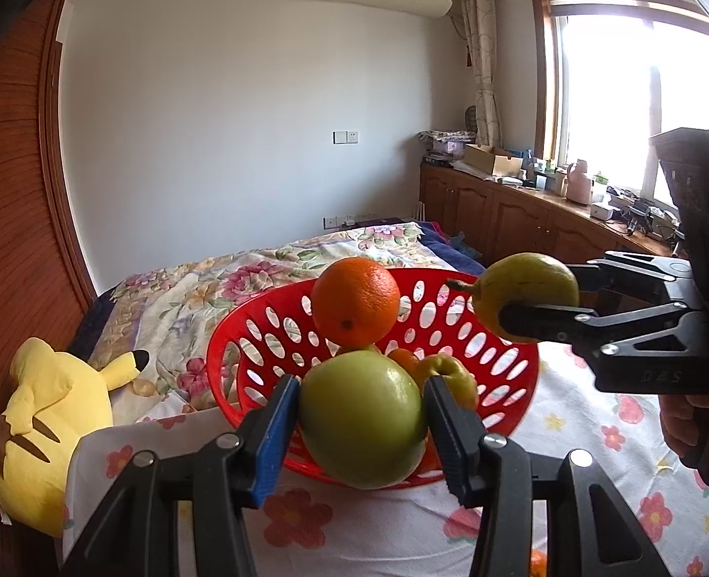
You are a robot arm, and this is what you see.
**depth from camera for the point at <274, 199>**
Around 1.88 m.

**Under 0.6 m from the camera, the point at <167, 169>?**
No.

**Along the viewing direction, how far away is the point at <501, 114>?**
Around 1.66 m.

